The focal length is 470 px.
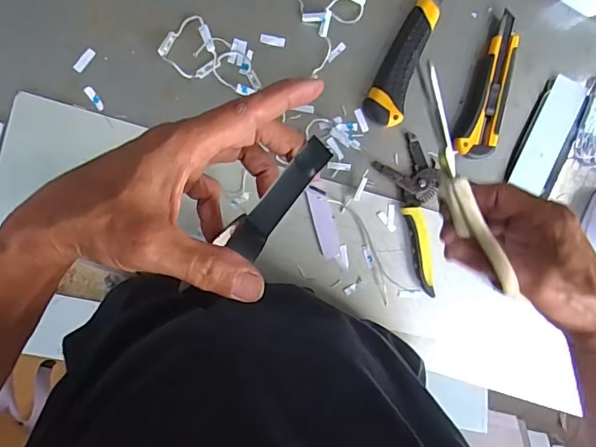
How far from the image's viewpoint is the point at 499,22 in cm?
49.9

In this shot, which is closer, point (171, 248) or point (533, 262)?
point (171, 248)

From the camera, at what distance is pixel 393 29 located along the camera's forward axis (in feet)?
1.613

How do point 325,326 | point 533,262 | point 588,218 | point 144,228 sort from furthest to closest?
point 588,218 → point 325,326 → point 533,262 → point 144,228

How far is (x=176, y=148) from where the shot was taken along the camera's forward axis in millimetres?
241

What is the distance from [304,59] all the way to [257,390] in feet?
1.114

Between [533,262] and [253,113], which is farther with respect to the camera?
[533,262]

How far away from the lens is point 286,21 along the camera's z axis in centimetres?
48.3

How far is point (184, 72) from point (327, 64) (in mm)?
146

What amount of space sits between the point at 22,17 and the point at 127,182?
1.095 feet

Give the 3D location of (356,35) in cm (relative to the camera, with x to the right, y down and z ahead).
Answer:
(6.1, -19.8, 48.8)

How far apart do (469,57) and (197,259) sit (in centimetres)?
40.9

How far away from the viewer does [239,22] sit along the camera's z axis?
477mm

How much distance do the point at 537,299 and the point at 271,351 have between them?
0.185 m

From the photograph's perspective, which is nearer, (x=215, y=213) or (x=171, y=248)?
(x=171, y=248)

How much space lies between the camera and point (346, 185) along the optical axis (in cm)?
49.9

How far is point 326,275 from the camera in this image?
1.651 ft

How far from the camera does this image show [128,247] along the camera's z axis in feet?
0.757

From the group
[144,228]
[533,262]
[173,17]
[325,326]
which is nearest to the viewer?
[144,228]

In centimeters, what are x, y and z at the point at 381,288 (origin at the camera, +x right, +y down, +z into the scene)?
(9.1, 7.1, 51.2)

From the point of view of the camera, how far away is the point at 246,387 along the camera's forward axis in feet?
0.929

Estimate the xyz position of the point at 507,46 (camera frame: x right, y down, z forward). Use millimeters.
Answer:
(224, -189, 494)

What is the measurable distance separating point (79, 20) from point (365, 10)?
288mm
